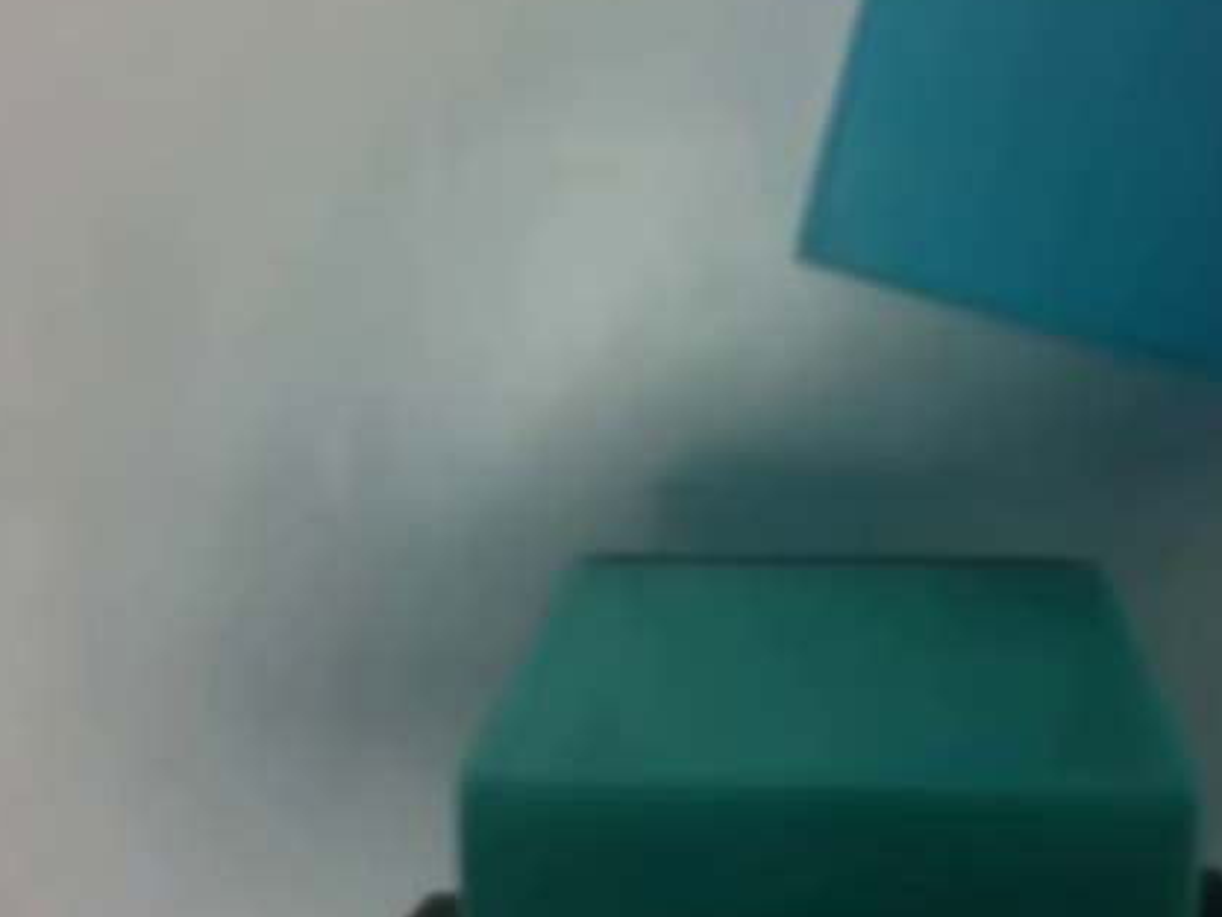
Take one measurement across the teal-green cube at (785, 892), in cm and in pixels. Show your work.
Physical span ≈ 4.6 cm
Edge pixels: (462, 892), (1199, 892)
Span in pixels = 1199 − 462 = 737 px
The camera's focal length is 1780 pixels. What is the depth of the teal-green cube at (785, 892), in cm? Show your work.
Distance = focal length × physical span ÷ span in pixels = 1780 × 4.6 ÷ 737 = 11.1 cm
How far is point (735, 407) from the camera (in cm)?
15.2
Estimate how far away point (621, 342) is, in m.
0.152
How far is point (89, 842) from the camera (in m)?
0.163
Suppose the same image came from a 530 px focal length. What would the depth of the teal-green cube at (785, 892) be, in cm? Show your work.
Distance = focal length × physical span ÷ span in pixels = 530 × 4.6 ÷ 737 = 3.3 cm
